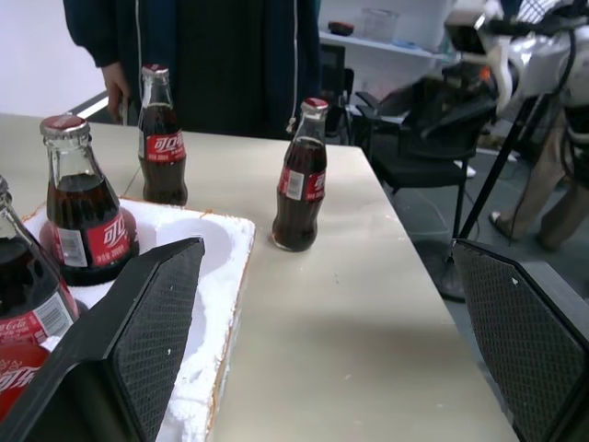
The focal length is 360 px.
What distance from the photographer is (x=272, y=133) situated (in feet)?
2.654

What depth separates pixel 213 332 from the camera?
0.730 feet

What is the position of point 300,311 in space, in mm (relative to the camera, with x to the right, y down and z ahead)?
(7, 91, 369)

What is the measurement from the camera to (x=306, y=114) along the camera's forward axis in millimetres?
373

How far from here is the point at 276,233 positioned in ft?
1.459

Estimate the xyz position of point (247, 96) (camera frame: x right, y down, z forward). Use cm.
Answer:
(-9.8, -26.8, 77.1)

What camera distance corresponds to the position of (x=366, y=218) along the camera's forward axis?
0.537 m

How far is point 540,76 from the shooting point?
32.0 cm

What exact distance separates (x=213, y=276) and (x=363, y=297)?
0.198 metres

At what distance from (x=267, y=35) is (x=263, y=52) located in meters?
0.032

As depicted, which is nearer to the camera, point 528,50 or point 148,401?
point 148,401

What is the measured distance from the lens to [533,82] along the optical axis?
0.321 metres

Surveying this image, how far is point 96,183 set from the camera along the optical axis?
25.6 cm

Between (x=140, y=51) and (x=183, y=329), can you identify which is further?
(x=140, y=51)

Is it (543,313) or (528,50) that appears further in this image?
(528,50)

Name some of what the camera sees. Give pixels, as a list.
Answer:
- person (211, 54)

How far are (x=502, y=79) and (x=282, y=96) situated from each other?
52.1 centimetres

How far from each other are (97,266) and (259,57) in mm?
605
